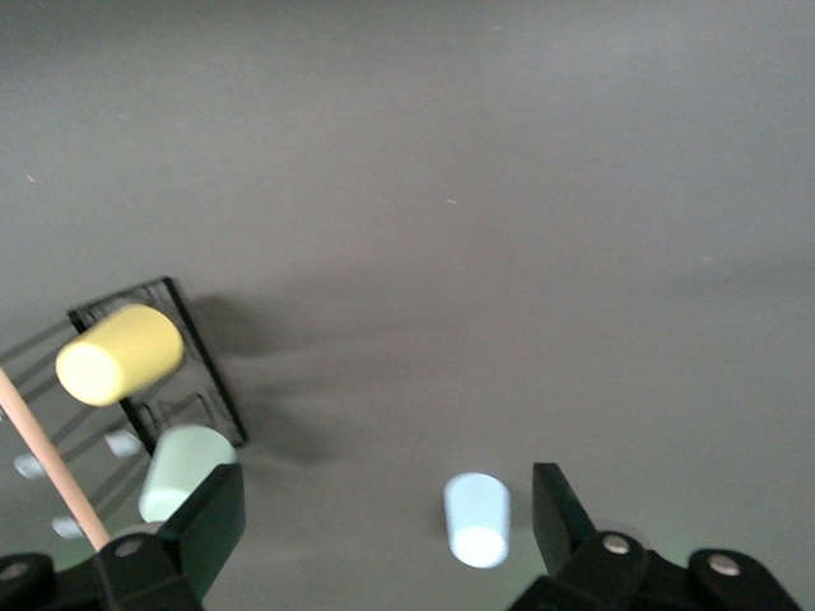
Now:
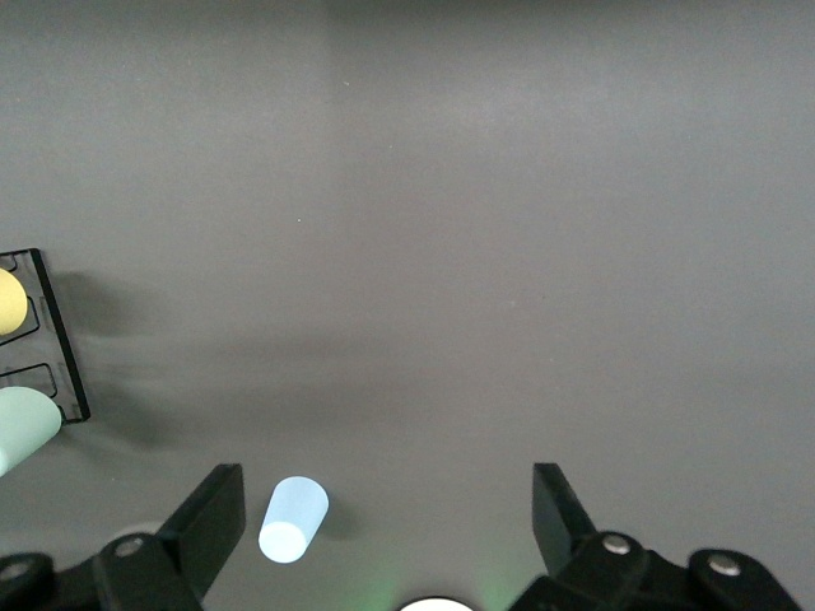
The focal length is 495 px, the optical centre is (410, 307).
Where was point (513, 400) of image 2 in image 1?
[711, 365]
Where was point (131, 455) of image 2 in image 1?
[295, 471]
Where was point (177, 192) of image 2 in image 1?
[309, 191]
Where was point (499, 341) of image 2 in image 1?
[693, 303]
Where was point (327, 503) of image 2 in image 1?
[507, 495]
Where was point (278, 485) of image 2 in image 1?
[451, 486]
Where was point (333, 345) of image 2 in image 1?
[501, 333]
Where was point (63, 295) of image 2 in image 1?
[201, 321]
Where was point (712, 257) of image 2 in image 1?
out of view
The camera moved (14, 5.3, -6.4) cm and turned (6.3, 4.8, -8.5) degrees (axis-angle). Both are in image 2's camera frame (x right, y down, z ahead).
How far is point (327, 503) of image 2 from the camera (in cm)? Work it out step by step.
Match in image 1: (507, 495)
Lens distortion: small
With the camera's turn undone = (507, 495) rotated by (-6.3, -4.8, 8.5) degrees = (434, 568)
Disparity in x = 434 - 327 = 107 px
Pixels from centre = 434 - 410 = 24 px
Depth = (focal length · move right - pixels from centre · move ahead) / disparity = (495 · 14 - 24 · (-6.4)) / 107 = (6930 - (-153.6)) / 107 = 7083.6 / 107 = 66.2 cm
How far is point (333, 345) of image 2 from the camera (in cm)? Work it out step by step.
Match in image 1: (501, 333)
Lens distortion: small
With the camera's turn undone = (501, 333) rotated by (-6.3, -4.8, 8.5) degrees = (451, 398)
Disparity in x = 451 - 333 = 118 px
Pixels from centre = 451 - 410 = 41 px
Depth = (focal length · move right - pixels from centre · move ahead) / disparity = (495 · 14 - 41 · (-6.4)) / 118 = (6930 - (-262.4)) / 118 = 7192.4 / 118 = 61.0 cm
